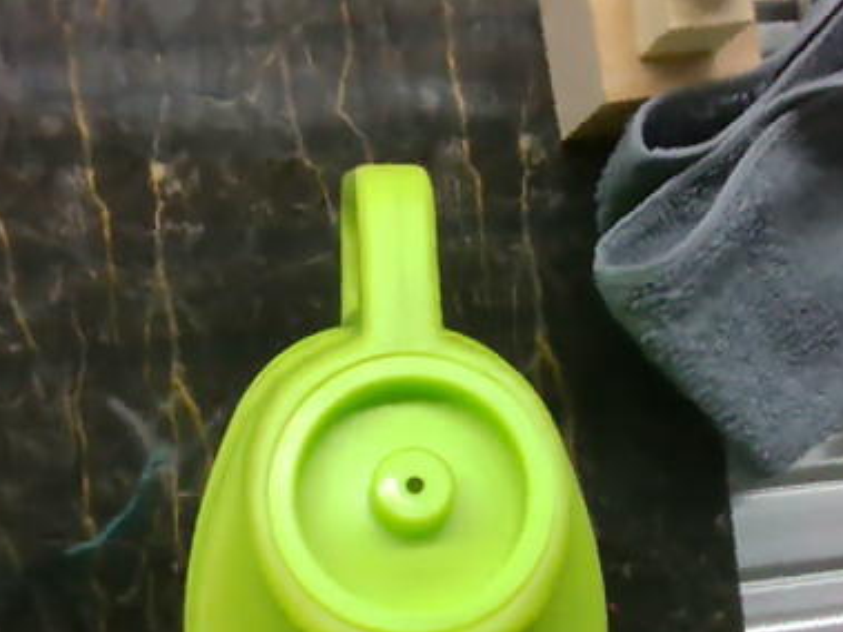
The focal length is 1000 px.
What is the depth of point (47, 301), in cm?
39.0
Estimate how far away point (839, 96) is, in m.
0.364
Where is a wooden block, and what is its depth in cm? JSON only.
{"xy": [608, 79], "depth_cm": 36.0}
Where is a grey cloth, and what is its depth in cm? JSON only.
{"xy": [824, 185], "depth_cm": 39.2}
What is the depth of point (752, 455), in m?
0.400
